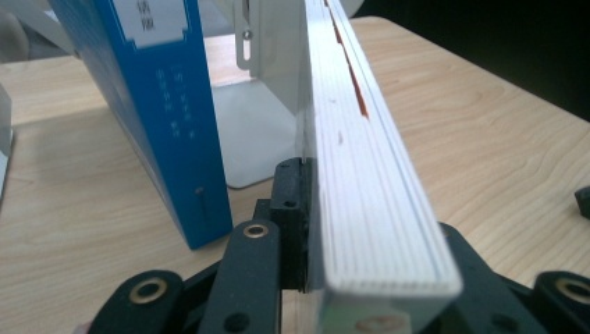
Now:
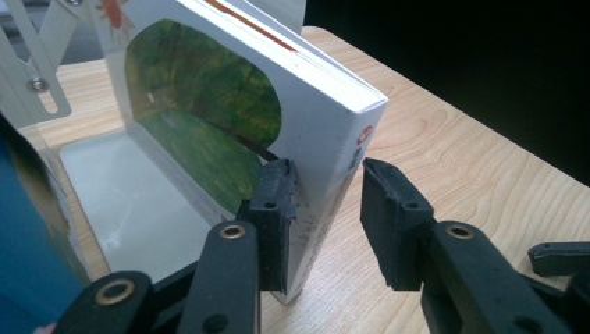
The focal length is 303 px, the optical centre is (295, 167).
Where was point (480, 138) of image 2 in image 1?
[538, 110]
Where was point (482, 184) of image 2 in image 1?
[534, 145]
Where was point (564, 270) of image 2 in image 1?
out of view
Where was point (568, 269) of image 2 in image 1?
out of view
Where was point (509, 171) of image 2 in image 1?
[567, 138]
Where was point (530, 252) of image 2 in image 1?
[577, 194]
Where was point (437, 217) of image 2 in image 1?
[485, 165]
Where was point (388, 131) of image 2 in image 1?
[443, 99]
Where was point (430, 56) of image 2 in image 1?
[494, 52]
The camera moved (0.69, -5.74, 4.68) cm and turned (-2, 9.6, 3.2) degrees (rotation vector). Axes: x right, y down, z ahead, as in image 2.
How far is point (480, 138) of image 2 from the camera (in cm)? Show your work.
Match in image 1: (538, 110)
Lens distortion: small
With the camera's turn undone = (538, 110) rotated by (2, -9.6, -3.2) degrees = (462, 95)
Parallax in y = 95 - 138 = -43 px
Pixels from centre = 95 - 167 = -72 px
Depth = (focal length · move down - pixels from centre · move ahead) / parallax = (303 · (-5.74) - (-72) · 4.68) / (-43) = (-1739.22 - (-336.96)) / (-43) = -1402.26 / (-43) = 32.6 cm
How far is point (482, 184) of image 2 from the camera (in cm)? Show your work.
Match in image 1: (534, 145)
Lens distortion: small
With the camera's turn undone = (534, 145) rotated by (2, -9.6, -3.2) degrees = (460, 127)
Parallax in y = 127 - 184 = -57 px
Pixels from centre = 127 - 167 = -40 px
Depth = (focal length · move down - pixels from centre · move ahead) / parallax = (303 · (-5.74) - (-40) · 4.68) / (-57) = (-1739.22 - (-187.2)) / (-57) = -1552.02 / (-57) = 27.2 cm
